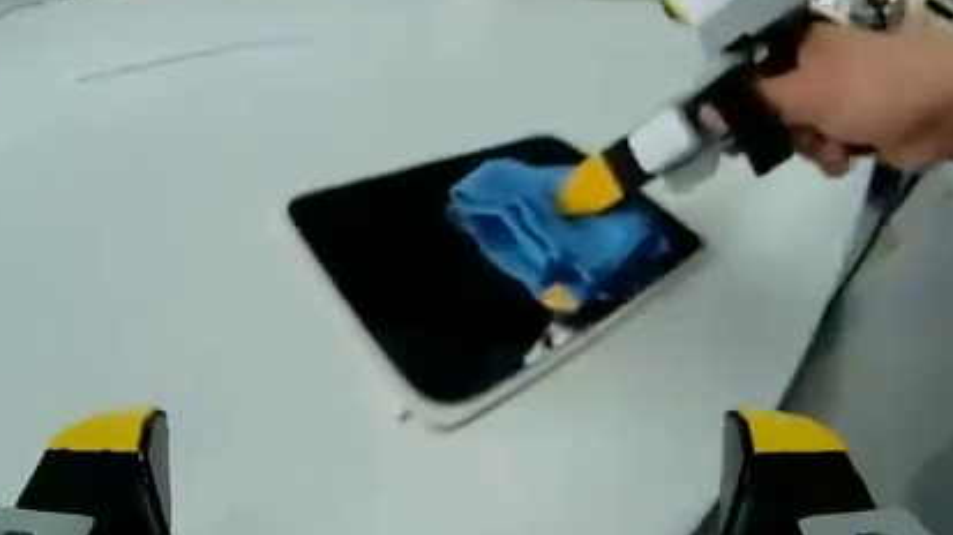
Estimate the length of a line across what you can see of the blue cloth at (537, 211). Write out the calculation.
Actual span ≈ 11.6 cm
Endpoints: (481, 166), (634, 289)
Apparent span = sqrt((634 - 481)^2 + (289 - 166)^2) = 196 px
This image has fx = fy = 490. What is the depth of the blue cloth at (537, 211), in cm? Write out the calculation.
Distance = focal length * actual span / apparent span = 490 * 11.6 / 196 = 29.0 cm
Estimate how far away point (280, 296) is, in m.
0.23
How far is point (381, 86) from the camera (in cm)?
45.6
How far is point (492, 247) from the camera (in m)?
0.27
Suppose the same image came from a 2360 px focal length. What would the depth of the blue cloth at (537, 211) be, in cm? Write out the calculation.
Distance = focal length * actual span / apparent span = 2360 * 11.6 / 196 = 139.7 cm
